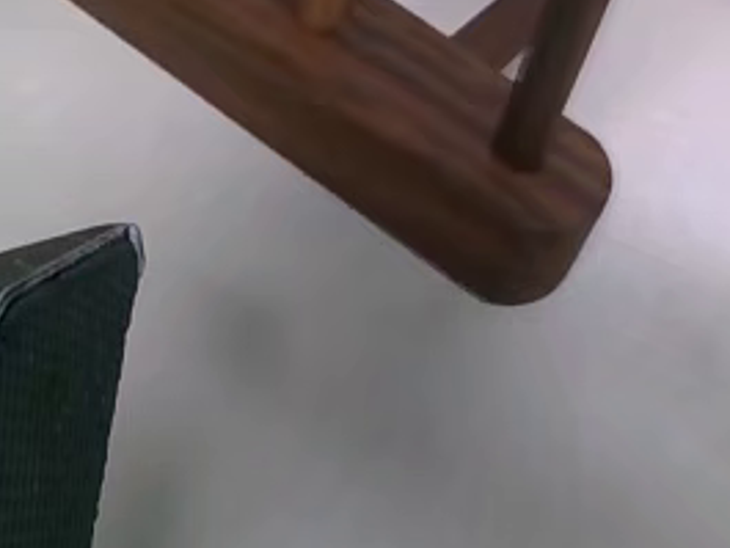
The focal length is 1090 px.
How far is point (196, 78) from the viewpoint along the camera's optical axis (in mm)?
168

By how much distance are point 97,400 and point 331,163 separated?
7.4 centimetres

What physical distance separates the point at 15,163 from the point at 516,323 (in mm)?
75

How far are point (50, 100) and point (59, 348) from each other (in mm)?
90

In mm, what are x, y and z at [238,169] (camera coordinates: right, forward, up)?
(-19, 163, 16)

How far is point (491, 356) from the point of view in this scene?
0.150m

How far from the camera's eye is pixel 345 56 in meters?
0.158

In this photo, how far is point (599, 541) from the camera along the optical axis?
0.135 metres

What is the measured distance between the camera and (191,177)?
0.160 metres

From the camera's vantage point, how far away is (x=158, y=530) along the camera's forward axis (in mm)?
127

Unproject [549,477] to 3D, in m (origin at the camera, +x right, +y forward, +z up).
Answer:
(0.024, 0.140, -0.026)

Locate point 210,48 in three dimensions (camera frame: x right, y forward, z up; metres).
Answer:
(-0.023, 0.163, 0.034)

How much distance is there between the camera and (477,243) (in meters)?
0.151

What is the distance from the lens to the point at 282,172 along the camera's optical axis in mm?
164

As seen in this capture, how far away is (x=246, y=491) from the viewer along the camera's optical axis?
0.132 meters

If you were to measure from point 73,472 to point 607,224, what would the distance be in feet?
0.340
